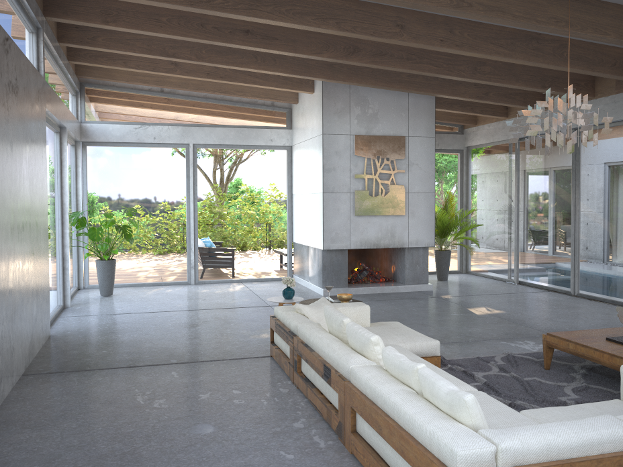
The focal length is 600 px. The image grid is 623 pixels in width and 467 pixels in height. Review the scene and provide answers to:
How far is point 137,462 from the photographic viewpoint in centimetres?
360

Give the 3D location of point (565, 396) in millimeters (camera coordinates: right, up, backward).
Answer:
(2009, -1292, -4728)

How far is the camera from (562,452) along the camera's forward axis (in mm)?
2639

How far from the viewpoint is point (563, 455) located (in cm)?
264

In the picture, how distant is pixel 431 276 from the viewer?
1237 centimetres

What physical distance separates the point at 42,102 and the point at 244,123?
5.18m

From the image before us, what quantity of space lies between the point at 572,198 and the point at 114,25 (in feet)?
24.4

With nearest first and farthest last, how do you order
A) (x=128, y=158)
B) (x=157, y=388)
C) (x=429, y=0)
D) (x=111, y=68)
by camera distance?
(x=157, y=388) < (x=429, y=0) < (x=111, y=68) < (x=128, y=158)

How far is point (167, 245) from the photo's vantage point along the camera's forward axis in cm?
1129

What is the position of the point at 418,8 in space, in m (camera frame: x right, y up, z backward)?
(1.05, 2.21, -5.80)

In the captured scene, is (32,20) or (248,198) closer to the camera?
(32,20)

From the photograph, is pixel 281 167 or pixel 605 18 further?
pixel 281 167

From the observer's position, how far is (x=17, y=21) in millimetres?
5867

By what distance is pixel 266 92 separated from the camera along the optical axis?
11073 millimetres

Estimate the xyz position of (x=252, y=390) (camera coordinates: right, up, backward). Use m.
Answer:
(-0.49, -1.30, -4.97)

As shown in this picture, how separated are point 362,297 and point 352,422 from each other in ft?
19.9

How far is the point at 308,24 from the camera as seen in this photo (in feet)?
21.7

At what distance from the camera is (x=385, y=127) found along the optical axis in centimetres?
1007

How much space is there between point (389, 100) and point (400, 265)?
2.89 meters

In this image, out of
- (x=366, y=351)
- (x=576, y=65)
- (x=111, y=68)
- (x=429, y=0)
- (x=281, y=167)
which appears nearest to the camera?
(x=366, y=351)

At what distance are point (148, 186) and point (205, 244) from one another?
1.53 meters

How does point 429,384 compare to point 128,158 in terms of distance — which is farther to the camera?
point 128,158

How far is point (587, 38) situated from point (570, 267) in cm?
465
